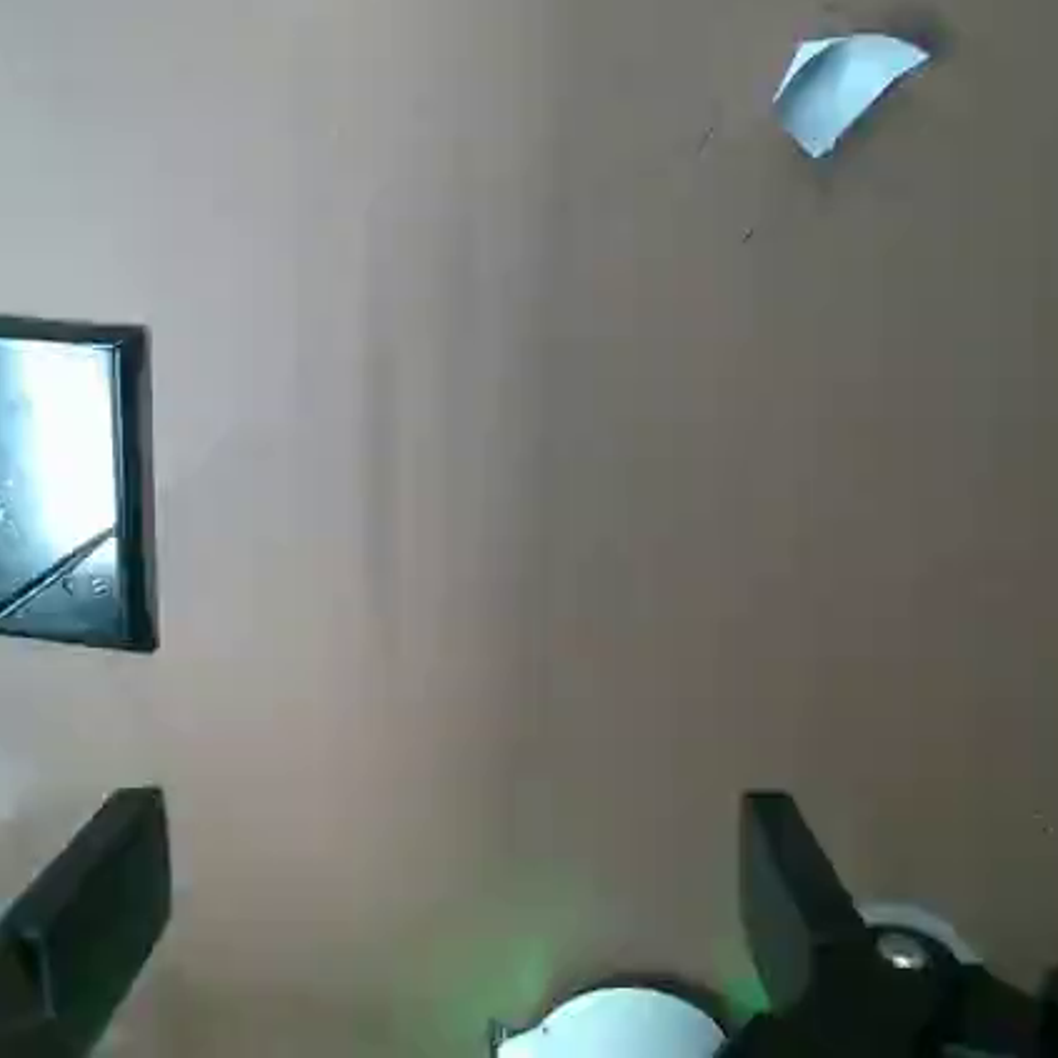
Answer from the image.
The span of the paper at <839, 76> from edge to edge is 4.4 centimetres.
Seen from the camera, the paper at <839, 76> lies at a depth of 48.5 centimetres.
